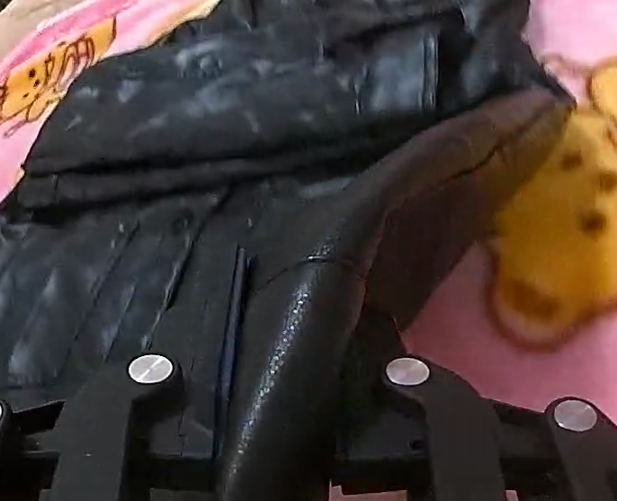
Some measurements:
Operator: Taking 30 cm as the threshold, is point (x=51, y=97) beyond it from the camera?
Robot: Yes
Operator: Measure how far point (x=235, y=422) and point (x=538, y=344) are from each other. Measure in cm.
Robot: 16.5 cm
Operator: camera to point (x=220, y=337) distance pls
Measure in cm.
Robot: 9.1 cm
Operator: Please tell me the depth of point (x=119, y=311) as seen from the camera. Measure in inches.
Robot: 11.9 in
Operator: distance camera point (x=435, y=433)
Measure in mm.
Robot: 71 mm
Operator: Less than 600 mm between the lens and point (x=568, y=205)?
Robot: Yes
